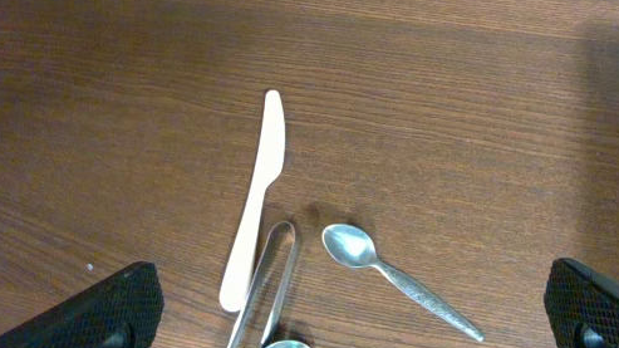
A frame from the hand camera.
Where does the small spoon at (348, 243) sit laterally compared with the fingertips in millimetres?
left by 6
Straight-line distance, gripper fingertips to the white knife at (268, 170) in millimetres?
251
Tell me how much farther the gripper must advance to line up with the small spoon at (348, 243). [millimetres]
170
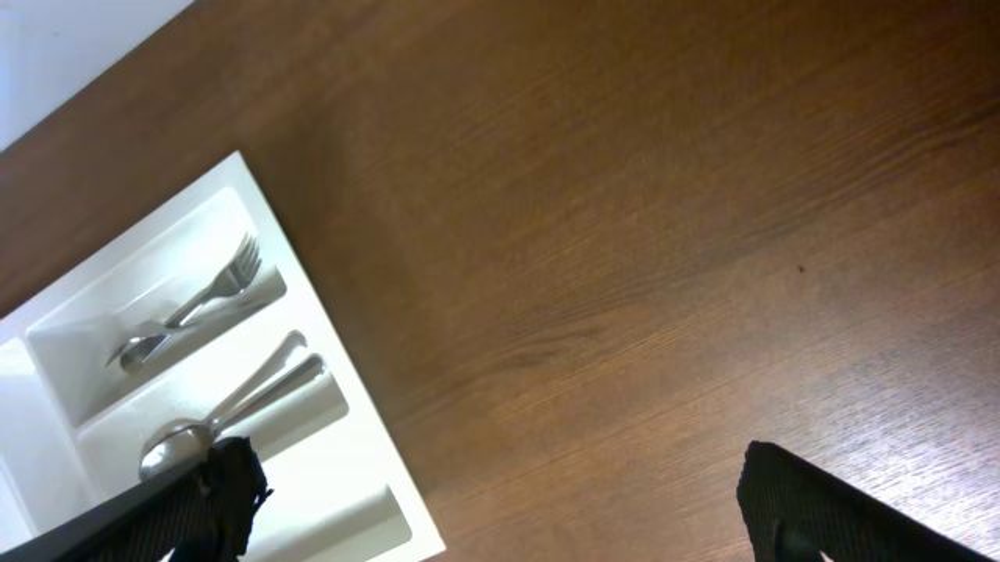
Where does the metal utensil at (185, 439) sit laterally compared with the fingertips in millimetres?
left by 272
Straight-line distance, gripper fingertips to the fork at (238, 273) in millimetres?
406
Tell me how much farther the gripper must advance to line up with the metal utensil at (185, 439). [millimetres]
266
